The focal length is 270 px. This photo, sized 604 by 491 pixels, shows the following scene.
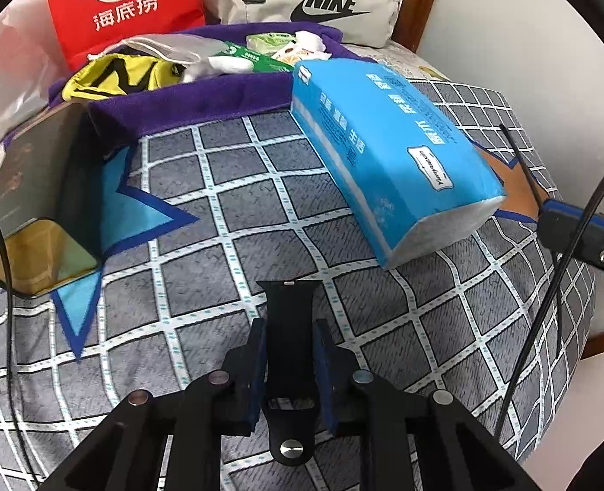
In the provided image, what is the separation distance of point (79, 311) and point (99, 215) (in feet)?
0.211

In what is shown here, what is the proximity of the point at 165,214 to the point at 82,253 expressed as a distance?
5.8 cm

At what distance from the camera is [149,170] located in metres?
0.162

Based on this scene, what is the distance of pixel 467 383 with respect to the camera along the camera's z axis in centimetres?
12.2

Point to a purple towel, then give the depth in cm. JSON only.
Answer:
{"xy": [190, 102], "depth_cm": 17.2}

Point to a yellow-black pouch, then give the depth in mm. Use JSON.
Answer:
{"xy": [116, 76], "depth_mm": 162}

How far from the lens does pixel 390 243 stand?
128mm

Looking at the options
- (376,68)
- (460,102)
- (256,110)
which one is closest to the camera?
(376,68)

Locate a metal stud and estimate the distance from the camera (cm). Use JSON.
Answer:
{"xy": [292, 449], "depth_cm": 9.3}

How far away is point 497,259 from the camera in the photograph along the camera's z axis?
0.159 metres

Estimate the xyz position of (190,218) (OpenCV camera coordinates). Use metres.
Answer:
(-0.067, -0.017, 0.149)

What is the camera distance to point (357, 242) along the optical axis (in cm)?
15.7

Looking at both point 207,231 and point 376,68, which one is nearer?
point 207,231

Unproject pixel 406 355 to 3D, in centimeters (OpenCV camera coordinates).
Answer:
(5.8, 5.9, 12.8)

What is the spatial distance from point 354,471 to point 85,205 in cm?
20.9

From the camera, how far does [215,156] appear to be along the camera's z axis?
0.579 ft

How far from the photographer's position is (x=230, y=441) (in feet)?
0.313

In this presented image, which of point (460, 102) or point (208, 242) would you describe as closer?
point (208, 242)

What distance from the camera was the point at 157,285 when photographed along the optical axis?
126mm
